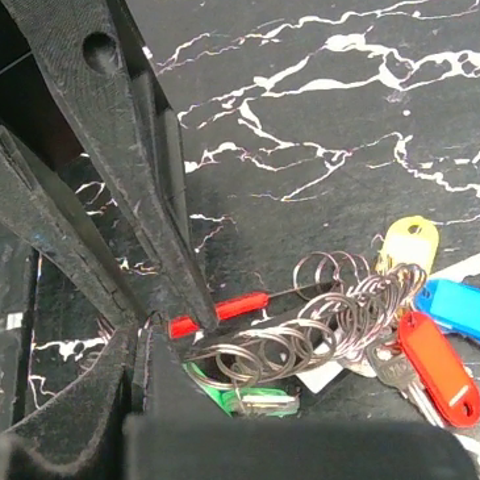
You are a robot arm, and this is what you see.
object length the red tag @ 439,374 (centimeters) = 4.9
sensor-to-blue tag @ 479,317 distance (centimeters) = 22.1
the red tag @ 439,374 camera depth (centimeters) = 22.0
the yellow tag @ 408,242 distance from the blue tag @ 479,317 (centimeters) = 4.2
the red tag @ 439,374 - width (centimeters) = 1.7
